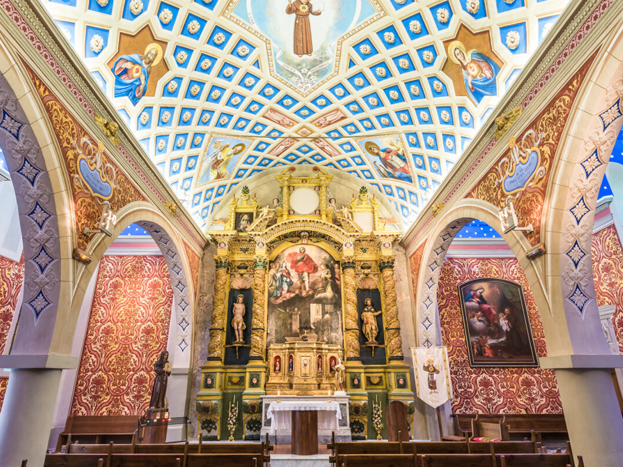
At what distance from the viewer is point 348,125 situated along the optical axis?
12.8 meters

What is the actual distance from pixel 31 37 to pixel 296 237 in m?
10.3

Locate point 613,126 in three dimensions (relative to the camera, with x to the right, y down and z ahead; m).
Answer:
(4.49, -1.59, 5.94)

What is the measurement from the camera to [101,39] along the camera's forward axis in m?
7.16

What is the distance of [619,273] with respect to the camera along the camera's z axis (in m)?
10.9

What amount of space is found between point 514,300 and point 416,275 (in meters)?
3.97

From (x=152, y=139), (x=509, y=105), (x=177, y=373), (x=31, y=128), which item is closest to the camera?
(x=31, y=128)

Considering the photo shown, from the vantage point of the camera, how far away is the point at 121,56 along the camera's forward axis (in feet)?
25.0

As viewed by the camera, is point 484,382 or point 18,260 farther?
point 484,382

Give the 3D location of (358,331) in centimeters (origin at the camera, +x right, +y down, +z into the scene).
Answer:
(159, 335, 1345)

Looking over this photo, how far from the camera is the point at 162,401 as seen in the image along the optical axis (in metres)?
10.5

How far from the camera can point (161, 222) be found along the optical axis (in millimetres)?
10669

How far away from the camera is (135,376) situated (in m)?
13.1

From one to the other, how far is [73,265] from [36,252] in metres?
0.57

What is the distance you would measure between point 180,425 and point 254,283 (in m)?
4.94

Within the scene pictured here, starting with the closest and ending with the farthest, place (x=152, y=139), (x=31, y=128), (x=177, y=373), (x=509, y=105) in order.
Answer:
1. (x=31, y=128)
2. (x=509, y=105)
3. (x=152, y=139)
4. (x=177, y=373)

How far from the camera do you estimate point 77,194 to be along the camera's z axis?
6.68 metres

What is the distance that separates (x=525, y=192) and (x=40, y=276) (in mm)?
8344

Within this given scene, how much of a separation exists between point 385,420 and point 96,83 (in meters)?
11.9

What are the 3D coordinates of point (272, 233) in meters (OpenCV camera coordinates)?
(-1.42, 0.01, 14.49)

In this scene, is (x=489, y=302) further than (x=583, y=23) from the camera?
Yes

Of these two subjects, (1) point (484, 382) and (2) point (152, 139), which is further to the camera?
(1) point (484, 382)

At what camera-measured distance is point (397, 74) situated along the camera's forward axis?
393 inches
